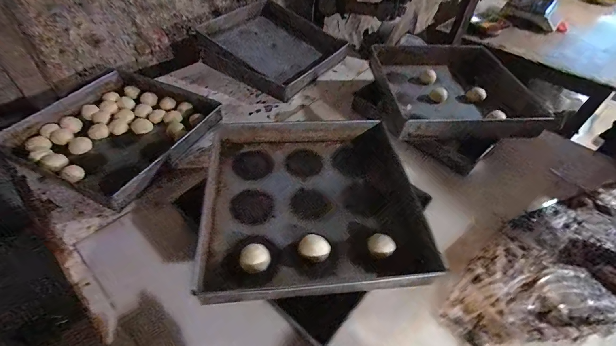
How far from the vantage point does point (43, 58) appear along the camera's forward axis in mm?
1119

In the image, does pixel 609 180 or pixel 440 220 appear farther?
pixel 609 180

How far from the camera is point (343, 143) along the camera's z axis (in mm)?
739

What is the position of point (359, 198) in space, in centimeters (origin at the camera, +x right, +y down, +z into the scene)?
(11.0, 5.4, 64.2)

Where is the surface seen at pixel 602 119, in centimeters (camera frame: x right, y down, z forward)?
(140.7, -25.4, 142.6)

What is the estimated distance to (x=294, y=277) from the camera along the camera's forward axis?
52.9 cm

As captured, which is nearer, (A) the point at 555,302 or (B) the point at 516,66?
(A) the point at 555,302

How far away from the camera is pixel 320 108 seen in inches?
39.09

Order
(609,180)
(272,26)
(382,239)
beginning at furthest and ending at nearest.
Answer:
(272,26), (609,180), (382,239)

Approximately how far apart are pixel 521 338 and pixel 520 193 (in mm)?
390

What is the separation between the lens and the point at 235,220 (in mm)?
590

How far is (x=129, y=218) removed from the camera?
66.0 cm

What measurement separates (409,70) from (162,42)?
987 mm

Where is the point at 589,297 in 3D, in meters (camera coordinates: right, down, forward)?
(0.545, 0.241, 0.578)

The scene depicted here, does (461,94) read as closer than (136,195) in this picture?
No

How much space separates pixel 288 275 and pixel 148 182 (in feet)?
1.35

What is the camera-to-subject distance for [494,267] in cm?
59.5

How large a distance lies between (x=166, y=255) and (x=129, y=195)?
6.76 inches

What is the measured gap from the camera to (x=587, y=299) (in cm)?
57.4

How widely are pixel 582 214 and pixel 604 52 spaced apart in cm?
146.8

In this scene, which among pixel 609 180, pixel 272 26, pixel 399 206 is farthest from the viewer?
pixel 272 26

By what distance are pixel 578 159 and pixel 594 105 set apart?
3.004 ft

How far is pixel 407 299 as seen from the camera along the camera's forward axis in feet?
1.87
